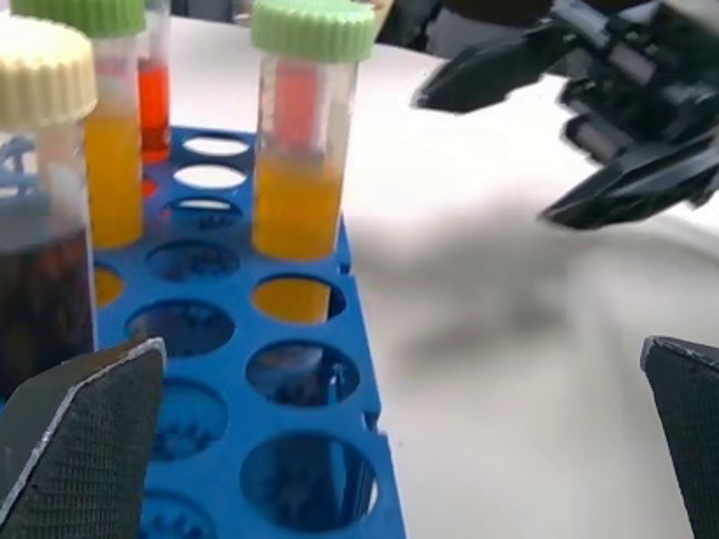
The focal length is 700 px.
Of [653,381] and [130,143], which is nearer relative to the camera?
[653,381]

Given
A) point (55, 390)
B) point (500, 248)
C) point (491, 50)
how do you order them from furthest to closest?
point (500, 248), point (491, 50), point (55, 390)

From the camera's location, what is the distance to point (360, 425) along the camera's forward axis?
0.155 metres

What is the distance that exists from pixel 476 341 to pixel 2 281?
0.186m

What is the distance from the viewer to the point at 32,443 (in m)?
0.064

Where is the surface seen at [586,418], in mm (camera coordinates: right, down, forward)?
(80, 53, 244)

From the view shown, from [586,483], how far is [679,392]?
137 millimetres

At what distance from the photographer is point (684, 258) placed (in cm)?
37.2

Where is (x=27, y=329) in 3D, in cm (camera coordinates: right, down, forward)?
(-6.9, 1.2, 14.1)

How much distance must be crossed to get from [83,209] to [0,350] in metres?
0.034

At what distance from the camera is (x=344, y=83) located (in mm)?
200

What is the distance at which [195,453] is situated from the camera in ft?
0.509

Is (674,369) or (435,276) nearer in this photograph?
(674,369)

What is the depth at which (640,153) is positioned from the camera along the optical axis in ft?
0.846

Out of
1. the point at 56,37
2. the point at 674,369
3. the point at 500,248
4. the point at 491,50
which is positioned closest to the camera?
the point at 674,369

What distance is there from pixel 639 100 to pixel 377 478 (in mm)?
209

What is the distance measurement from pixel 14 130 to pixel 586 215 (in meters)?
0.184

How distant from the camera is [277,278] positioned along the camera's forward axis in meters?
0.214

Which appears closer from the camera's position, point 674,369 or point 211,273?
point 674,369

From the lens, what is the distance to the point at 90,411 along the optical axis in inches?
2.90

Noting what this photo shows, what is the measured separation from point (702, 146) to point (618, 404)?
10.4 centimetres

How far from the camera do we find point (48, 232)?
0.137 metres

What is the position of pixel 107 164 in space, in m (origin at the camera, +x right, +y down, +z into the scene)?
(-0.074, -0.031, 0.202)
